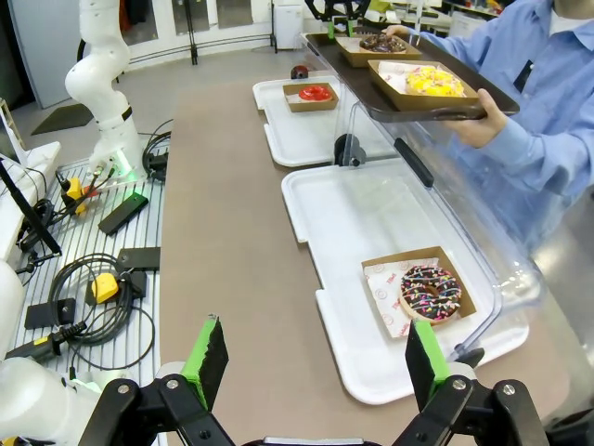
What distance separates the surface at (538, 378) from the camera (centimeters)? about 37.9 centimeters
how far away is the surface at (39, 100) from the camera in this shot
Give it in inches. about 121.6 inches
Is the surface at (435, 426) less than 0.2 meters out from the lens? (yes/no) yes
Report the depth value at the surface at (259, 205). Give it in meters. about 0.640 meters
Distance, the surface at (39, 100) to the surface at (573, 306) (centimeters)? about 541.9 centimeters
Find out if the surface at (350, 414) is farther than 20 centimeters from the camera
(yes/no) yes
